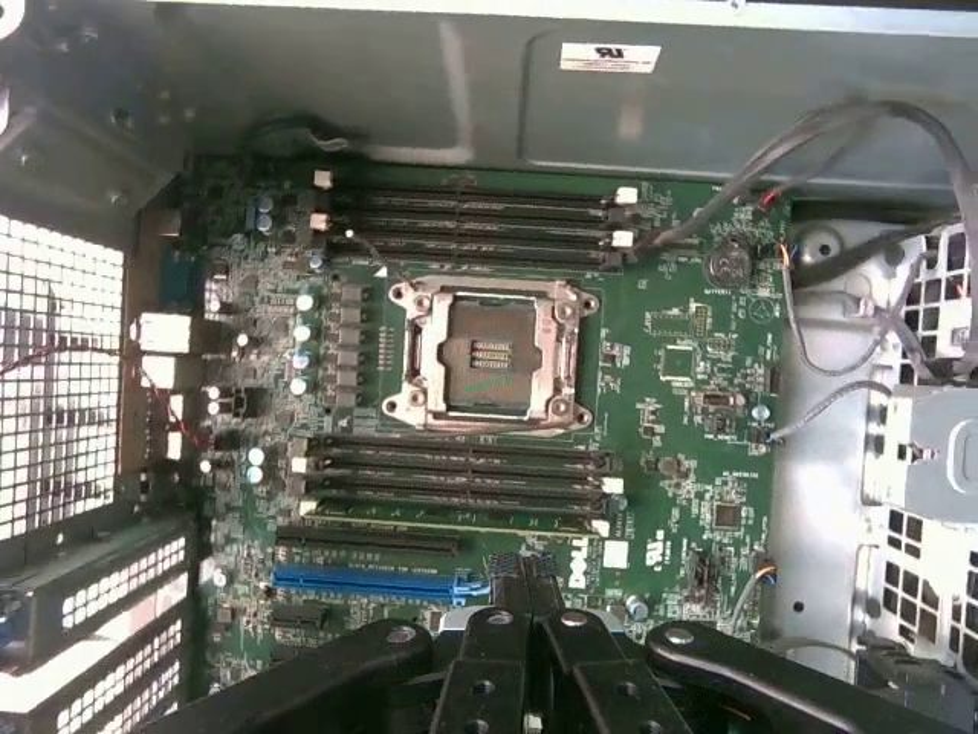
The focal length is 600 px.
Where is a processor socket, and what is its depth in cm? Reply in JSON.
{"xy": [491, 343], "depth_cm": 29.6}
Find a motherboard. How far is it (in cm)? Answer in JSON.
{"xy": [460, 375], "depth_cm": 29.6}
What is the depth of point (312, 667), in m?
0.09
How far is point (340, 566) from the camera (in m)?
0.30
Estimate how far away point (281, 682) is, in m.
0.08
